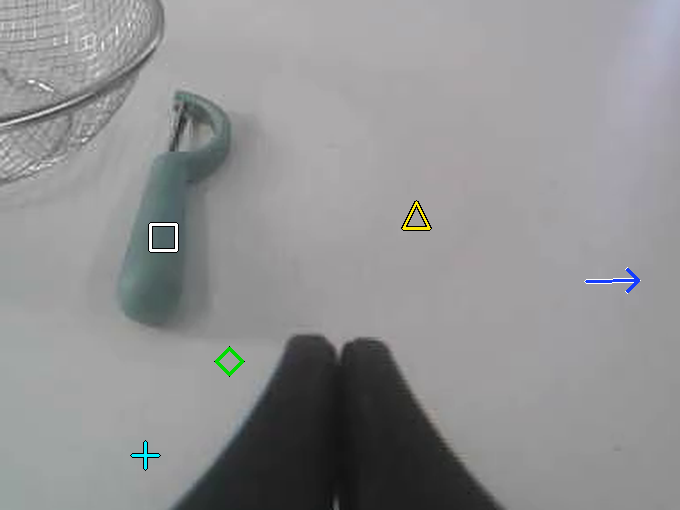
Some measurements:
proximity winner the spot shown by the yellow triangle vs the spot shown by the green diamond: spot shown by the green diamond
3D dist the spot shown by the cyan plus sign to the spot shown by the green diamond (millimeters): 48
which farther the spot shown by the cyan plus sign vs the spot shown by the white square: spot shown by the white square
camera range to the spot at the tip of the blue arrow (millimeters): 375
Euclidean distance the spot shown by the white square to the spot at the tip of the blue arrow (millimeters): 198
